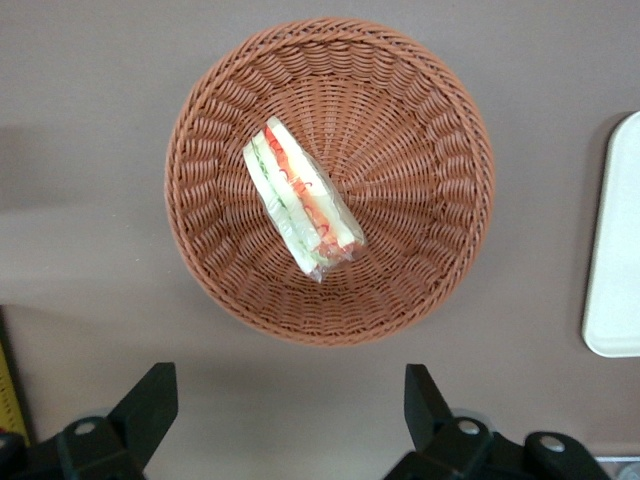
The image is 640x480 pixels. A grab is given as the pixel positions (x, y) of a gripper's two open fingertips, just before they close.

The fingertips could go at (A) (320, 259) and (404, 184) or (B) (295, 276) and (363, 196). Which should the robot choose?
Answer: B

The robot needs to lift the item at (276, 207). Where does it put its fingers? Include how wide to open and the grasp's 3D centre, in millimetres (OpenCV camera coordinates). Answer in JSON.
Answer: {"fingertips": [[280, 247], [344, 189]], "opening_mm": 68, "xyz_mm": [-9, -20, 303]}

